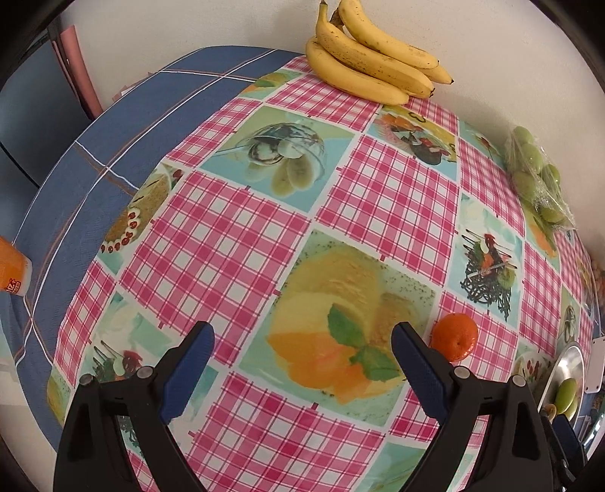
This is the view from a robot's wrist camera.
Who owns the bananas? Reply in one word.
Unknown

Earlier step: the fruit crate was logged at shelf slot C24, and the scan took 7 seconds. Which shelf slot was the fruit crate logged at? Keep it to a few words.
Shelf slot C24

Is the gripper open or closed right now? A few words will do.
It is open

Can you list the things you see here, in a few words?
Bananas, orange citrus fruit, bagged green fruit, metal dish, tablecloths

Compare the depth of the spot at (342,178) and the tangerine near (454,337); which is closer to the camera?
the tangerine near (454,337)

